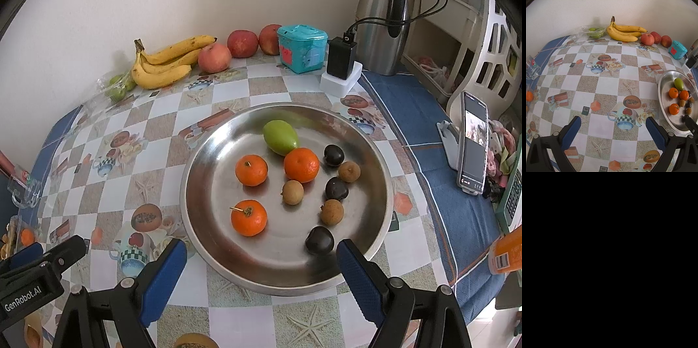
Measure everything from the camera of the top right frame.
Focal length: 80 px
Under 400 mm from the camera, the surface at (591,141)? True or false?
True
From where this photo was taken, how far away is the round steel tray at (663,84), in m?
Roughly 0.246 m from the viewpoint.
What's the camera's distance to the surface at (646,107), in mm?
The surface at (646,107) sits about 216 mm away.
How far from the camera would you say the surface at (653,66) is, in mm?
The depth is 293 mm.
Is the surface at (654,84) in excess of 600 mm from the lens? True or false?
False
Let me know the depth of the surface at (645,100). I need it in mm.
228 mm.
